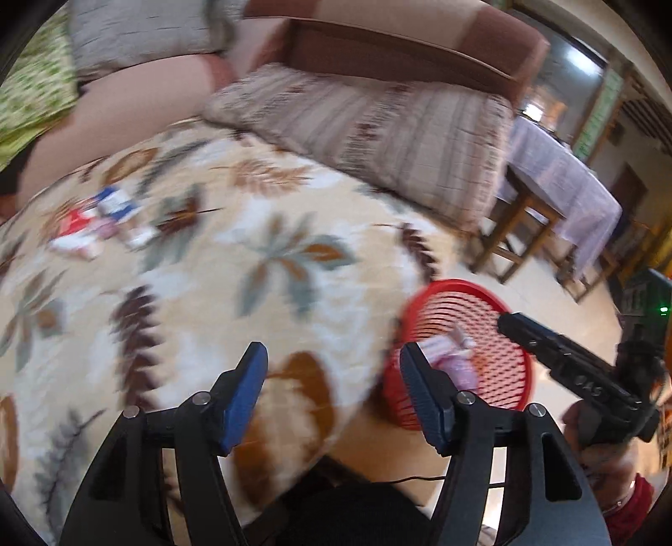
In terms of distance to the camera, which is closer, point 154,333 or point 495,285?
point 154,333

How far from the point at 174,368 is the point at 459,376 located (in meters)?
0.317

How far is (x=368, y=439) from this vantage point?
0.329 metres

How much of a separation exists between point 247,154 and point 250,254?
25.7 cm

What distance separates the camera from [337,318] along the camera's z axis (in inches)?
10.32

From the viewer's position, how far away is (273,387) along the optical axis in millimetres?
202

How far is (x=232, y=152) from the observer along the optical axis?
41.6 cm

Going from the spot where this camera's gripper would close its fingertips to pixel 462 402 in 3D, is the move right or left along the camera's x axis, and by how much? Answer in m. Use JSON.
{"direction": "right", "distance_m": 0.043}

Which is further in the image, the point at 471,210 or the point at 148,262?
the point at 471,210

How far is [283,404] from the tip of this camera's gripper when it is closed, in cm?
10.5

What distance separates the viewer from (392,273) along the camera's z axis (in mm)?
322

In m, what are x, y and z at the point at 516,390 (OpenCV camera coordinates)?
(0.241, 0.147, 0.255)

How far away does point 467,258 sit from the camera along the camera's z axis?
111.8 centimetres

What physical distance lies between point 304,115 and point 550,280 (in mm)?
1764

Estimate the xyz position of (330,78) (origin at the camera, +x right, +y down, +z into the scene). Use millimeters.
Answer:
(-11, -564, 565)

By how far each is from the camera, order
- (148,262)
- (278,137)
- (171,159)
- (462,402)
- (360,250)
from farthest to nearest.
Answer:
(278,137), (171,159), (360,250), (148,262), (462,402)

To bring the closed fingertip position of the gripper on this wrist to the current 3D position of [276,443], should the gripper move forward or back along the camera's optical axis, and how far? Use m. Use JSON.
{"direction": "forward", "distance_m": 0.047}

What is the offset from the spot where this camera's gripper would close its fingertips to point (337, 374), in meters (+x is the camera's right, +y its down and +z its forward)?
(0.003, 0.053, 0.099)

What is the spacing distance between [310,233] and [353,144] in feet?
0.797

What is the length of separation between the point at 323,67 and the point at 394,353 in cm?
78.3

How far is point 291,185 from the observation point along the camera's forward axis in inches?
15.42

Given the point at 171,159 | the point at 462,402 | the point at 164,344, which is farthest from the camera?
the point at 171,159

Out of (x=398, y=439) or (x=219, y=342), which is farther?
(x=398, y=439)

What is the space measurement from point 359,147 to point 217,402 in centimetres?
47.8

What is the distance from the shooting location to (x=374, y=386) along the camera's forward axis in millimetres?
254

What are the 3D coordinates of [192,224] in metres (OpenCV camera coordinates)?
(-0.186, -0.073, 0.298)

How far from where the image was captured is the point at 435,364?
321 millimetres
